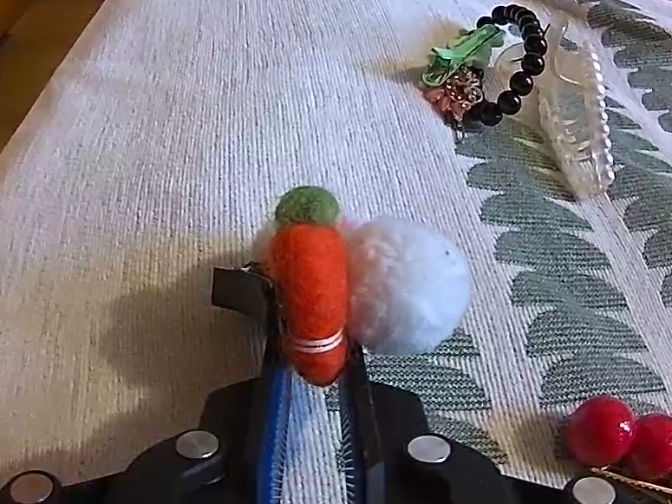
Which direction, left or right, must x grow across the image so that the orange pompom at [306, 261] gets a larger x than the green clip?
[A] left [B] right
[A] left
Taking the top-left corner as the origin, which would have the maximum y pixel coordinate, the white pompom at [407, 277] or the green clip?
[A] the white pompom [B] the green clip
[A] the white pompom
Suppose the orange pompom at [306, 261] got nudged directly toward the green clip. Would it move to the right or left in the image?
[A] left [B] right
[B] right
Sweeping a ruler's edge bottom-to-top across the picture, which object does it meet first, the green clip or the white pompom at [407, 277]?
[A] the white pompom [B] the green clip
[A] the white pompom
